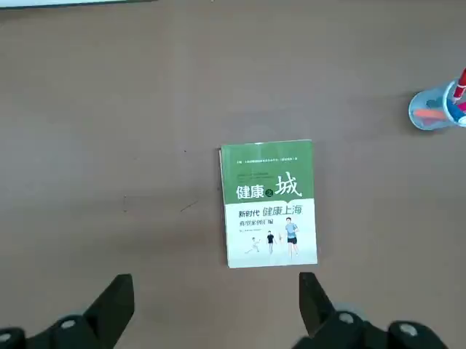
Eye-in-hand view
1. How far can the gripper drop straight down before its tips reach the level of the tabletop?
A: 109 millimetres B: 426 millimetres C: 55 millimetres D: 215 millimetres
B
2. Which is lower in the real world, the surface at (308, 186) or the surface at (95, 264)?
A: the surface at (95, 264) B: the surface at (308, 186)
A
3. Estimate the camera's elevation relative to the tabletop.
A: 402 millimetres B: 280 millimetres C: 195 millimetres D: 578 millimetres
D
